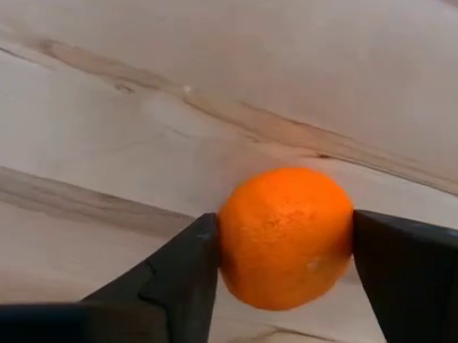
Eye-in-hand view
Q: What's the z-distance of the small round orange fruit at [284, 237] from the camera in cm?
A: 9.6 cm
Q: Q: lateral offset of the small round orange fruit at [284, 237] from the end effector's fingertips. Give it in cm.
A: Left: 0.2 cm
